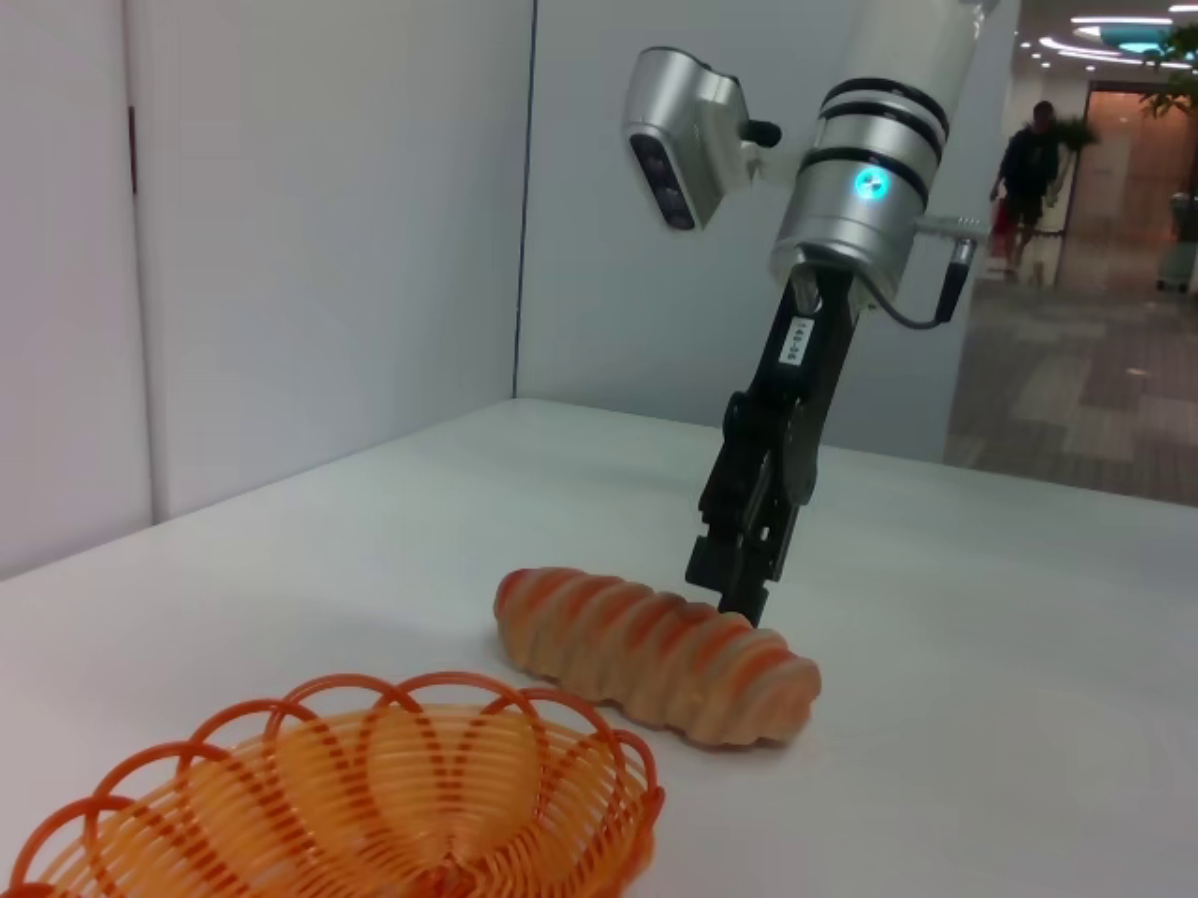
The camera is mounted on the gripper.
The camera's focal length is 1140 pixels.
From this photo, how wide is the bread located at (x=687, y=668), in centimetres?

Roughly 4.7cm.

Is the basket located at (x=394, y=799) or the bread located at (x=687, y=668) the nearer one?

That would be the basket.

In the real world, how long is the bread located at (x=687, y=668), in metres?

0.131m.

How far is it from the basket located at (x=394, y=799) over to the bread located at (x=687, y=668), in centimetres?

Roughly 11.4cm.

